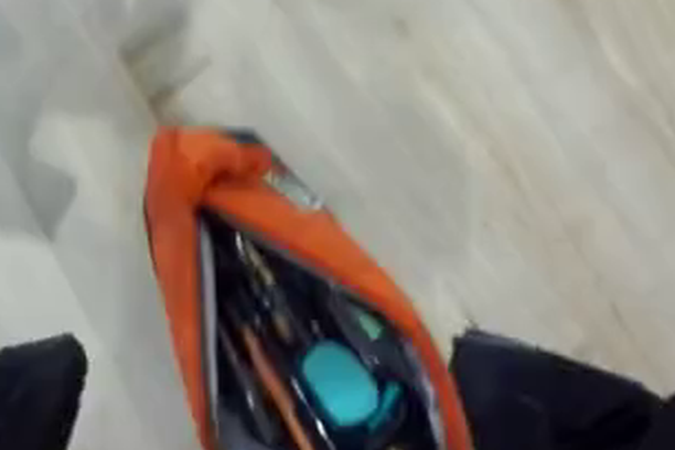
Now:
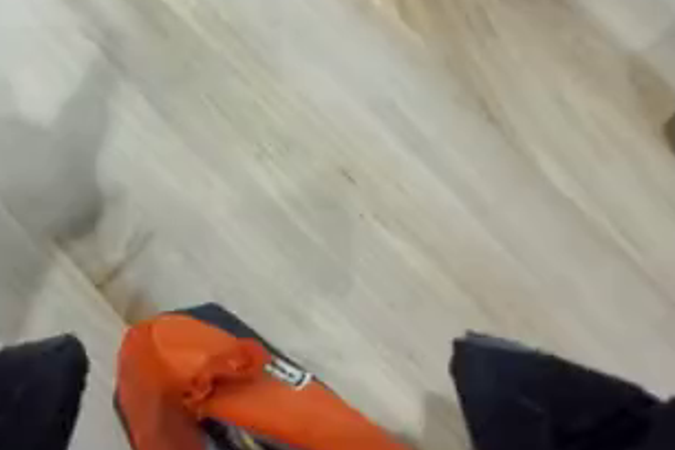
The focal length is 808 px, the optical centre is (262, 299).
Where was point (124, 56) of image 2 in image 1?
out of view
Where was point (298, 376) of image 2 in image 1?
[310, 203]
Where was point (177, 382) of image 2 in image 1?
[187, 172]
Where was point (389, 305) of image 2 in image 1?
[417, 159]
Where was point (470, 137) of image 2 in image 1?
[535, 7]
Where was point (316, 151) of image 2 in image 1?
[377, 1]
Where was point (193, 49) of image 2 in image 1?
out of view
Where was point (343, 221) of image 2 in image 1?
[389, 72]
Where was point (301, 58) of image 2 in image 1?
out of view
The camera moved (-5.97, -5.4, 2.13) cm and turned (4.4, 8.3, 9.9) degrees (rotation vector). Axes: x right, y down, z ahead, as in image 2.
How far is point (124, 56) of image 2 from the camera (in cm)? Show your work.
In image 1: out of view, so can't triangulate
Depth by eye ≈ 46.9 cm
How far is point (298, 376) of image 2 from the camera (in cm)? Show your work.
In image 1: (310, 203)
Lens distortion: small
Corrected for the turn = (310, 203) rotated by (-4.4, -8.3, -9.9) degrees = (181, 268)
Disparity in x = 181 - 298 = -117 px
Pixels from centre = 181 - 262 = -81 px
Depth = (focal length × move right - pixels from centre × move ahead) / disparity = (808 × (-5.97) - (-81) × 2.13) / (-117) = (-4823.76 - (-172.53)) / (-117) = -4651.23 / (-117) = 39.8 cm
